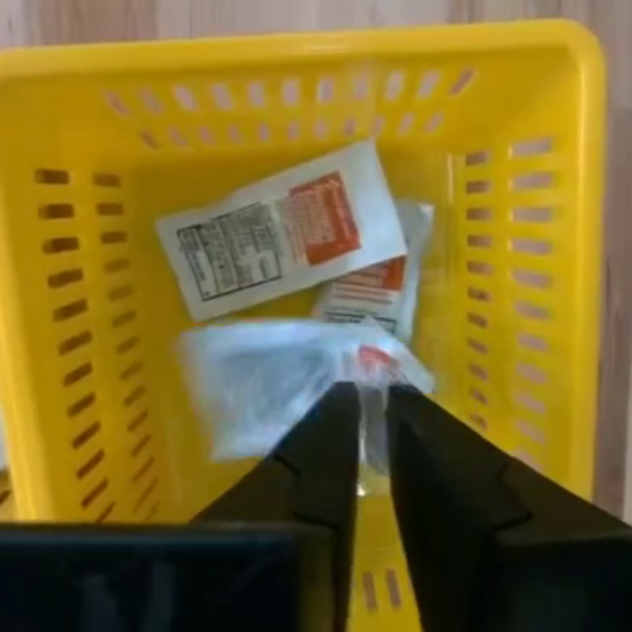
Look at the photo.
Is the yellow basket at x=529, y=264 sitting left or right of the pale packet in the photo? right
The pale packet won't move. To reach it, does the yellow basket at x=529, y=264 go up or down in the image? down
